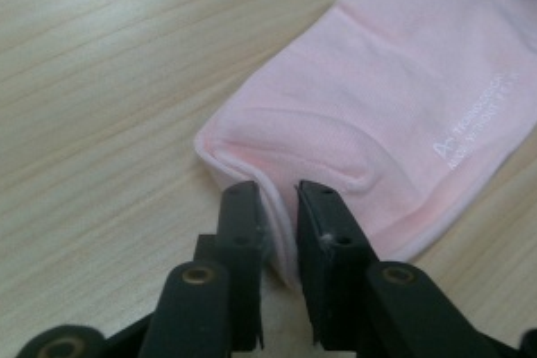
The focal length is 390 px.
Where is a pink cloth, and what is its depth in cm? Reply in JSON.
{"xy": [389, 111], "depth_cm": 12.0}
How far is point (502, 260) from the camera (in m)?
0.12
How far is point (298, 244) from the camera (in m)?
0.09
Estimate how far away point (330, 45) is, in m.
0.13
